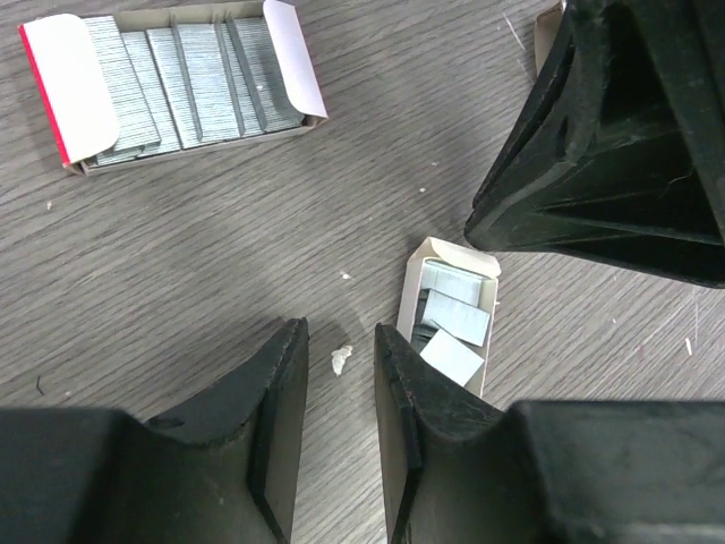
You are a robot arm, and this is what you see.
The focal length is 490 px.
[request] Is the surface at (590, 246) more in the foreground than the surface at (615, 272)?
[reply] yes
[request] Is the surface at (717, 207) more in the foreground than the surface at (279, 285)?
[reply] yes
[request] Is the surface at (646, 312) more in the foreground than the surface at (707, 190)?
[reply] no
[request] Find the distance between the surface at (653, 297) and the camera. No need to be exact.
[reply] approx. 0.23 m
